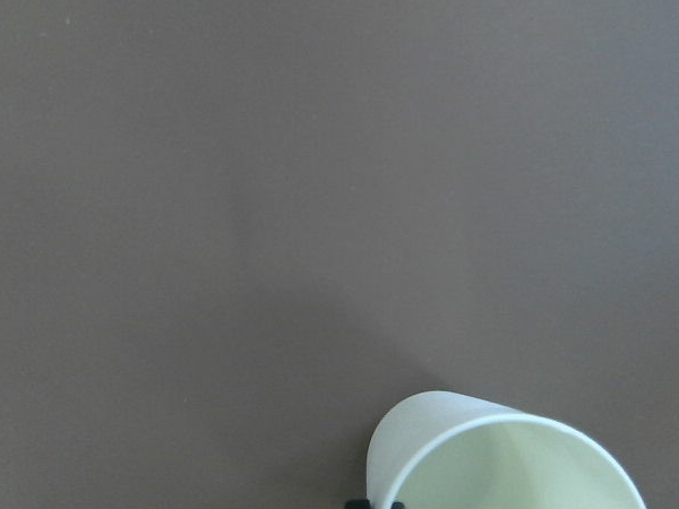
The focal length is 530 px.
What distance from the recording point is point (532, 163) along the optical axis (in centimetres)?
23.4

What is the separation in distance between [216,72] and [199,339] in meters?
0.115

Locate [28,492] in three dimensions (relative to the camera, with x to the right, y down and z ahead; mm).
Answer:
(-125, 96, 212)

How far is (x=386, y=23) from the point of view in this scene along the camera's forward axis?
0.233 meters

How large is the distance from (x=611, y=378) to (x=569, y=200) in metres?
0.080

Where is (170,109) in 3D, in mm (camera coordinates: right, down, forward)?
(-72, -62, 225)

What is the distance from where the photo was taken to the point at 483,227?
231 millimetres

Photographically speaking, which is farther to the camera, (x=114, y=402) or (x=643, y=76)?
(x=643, y=76)

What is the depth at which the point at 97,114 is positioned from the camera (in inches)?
8.77

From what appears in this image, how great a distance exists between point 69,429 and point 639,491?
0.243 metres

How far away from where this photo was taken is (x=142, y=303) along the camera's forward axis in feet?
0.719

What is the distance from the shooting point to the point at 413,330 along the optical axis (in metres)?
0.226

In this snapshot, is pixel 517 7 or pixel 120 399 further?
pixel 517 7

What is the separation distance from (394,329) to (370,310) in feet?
0.043

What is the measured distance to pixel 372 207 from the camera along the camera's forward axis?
0.748ft

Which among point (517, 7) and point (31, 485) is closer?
point (31, 485)

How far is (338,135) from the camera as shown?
0.229m

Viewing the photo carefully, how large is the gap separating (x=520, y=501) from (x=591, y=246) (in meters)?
0.112

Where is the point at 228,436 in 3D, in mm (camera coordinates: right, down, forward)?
(-46, 75, 218)

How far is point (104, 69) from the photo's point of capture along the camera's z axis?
22.4 cm

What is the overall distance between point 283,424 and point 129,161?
129 mm
